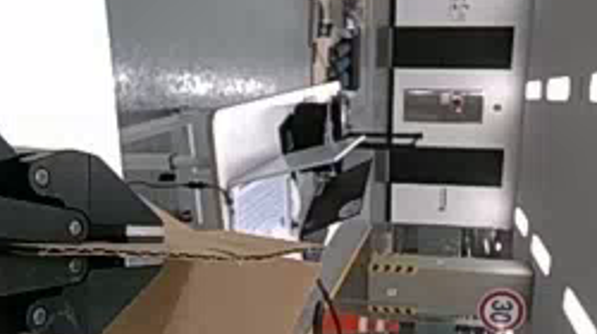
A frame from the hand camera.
I'm wondering whether the red-rimmed round sign is less wide than 0.2 m. Write 1 for yes and 0 for no.
Answer:
0
